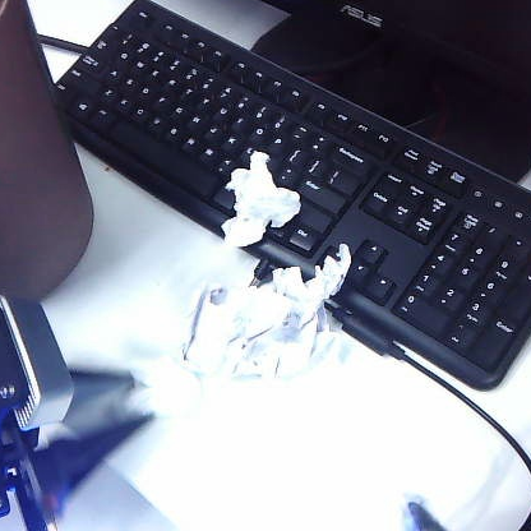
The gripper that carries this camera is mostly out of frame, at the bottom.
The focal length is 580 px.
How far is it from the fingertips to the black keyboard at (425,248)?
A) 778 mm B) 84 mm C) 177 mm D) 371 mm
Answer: D)
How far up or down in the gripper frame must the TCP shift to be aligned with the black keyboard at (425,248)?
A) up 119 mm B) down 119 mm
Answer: B)
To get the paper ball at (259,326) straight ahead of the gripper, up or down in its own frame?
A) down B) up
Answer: A)
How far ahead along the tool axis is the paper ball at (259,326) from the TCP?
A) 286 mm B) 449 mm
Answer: A)
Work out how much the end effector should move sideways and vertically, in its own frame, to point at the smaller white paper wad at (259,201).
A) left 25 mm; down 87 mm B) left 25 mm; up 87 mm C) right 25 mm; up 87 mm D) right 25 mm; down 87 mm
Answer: D)
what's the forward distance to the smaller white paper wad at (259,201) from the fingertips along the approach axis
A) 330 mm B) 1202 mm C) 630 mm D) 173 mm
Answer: A)
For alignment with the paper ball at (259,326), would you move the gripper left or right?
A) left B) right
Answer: B)
